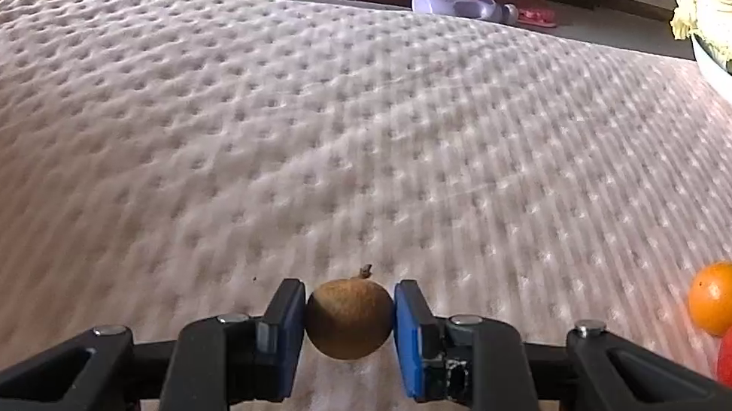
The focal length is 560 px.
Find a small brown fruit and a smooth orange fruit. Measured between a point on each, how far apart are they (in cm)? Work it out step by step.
Small brown fruit: at (349, 313), depth ≈ 13.4 cm
Smooth orange fruit: at (729, 293), depth ≈ 18.2 cm
Offset in the image plane ≈ 15.1 cm
Depth offset = 18.2 − 13.4 = 4.8 cm
Straight-line distance = √(offset in the image plane² + depth offset²) = √(15.1² + 4.8²) = 15.8 cm
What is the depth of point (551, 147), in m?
0.294
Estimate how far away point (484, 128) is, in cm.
30.0
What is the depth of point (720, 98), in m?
0.391
